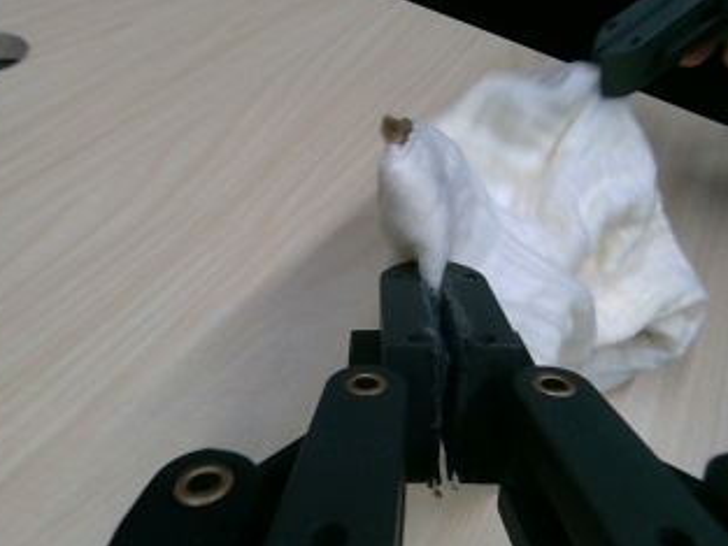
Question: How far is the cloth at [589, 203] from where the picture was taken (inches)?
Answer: 7.0 inches

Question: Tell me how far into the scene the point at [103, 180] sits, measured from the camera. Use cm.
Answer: 25.3 centimeters

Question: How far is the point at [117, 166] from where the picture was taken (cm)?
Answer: 25.9 centimeters

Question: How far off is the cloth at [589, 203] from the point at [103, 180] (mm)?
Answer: 223 millimeters

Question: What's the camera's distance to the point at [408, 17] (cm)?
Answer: 38.5 centimeters

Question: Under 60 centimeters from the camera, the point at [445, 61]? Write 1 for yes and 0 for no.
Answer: 1

